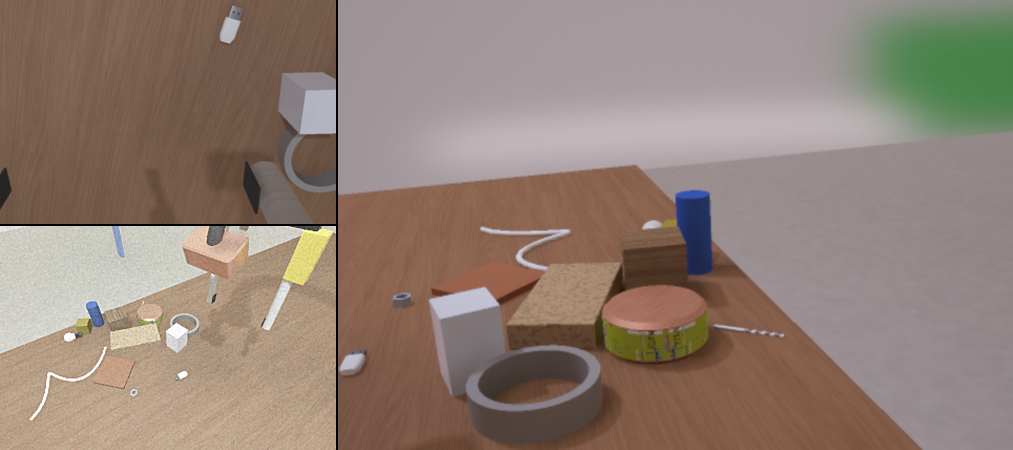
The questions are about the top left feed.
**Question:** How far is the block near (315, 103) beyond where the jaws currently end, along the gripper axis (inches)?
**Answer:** About 7.4 inches

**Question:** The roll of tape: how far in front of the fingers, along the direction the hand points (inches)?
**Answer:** About 9.2 inches

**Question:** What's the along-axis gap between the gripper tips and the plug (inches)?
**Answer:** About 9.7 inches

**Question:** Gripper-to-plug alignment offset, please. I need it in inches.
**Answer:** Right by 3.6 inches; up by 0.5 inches

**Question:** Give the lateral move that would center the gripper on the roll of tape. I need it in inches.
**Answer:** Right by 8.8 inches

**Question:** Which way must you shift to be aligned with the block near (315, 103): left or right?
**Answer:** Right

